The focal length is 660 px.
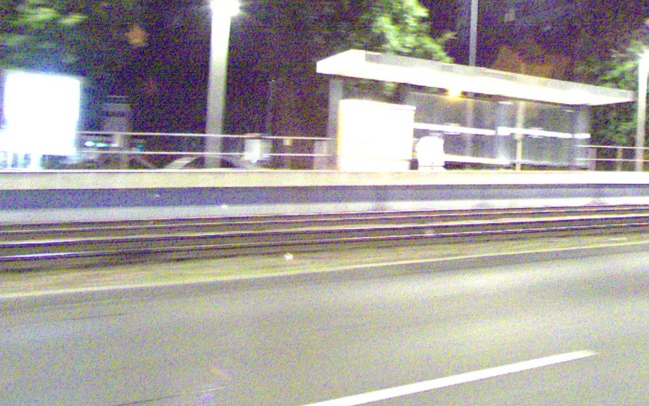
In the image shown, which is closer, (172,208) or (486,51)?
(172,208)

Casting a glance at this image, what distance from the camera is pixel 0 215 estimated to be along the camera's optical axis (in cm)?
1434

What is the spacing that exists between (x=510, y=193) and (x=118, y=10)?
663 inches

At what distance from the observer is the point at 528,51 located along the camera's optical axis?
71.9 meters

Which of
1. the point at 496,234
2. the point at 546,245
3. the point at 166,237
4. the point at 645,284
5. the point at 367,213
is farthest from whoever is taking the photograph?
the point at 367,213

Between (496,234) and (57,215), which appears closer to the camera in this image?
(496,234)

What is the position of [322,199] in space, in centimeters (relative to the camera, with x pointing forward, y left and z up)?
(1738, 3, 11)

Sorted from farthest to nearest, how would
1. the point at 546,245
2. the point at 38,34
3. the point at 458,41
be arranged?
1. the point at 458,41
2. the point at 38,34
3. the point at 546,245

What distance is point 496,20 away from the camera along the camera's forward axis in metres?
77.0

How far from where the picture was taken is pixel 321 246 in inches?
402

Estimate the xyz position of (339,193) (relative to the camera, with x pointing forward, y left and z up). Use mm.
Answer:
(17616, -425, 256)

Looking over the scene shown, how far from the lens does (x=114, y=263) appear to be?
8.60 metres

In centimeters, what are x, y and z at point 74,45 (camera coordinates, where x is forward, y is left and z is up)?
(2987, 1112, 681)

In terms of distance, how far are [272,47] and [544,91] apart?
1361 centimetres

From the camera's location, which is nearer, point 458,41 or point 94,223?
point 94,223

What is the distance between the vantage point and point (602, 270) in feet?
25.8

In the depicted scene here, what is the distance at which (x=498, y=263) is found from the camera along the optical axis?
8.03m

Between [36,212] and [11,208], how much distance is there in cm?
49

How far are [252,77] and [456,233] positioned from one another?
131 feet

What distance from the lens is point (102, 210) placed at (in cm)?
1517

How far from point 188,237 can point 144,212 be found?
4.90 metres

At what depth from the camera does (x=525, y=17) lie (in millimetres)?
72705

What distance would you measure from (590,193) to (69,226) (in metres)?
16.4
